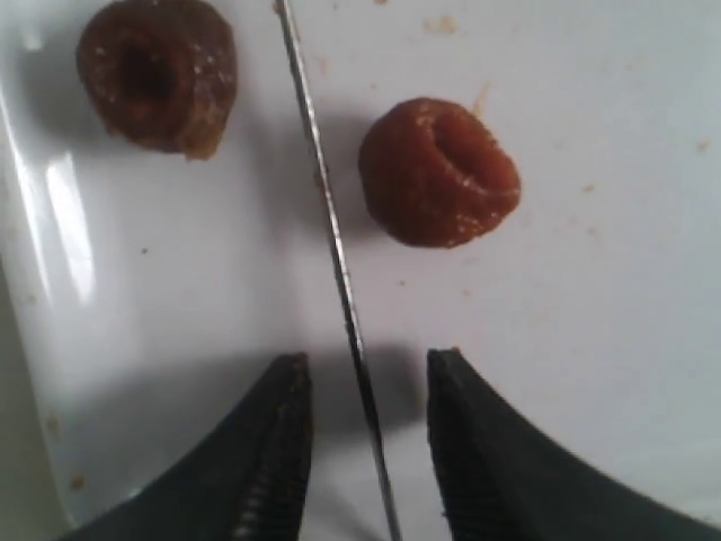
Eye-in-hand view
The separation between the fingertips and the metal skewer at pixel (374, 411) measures 0.9 centimeters.
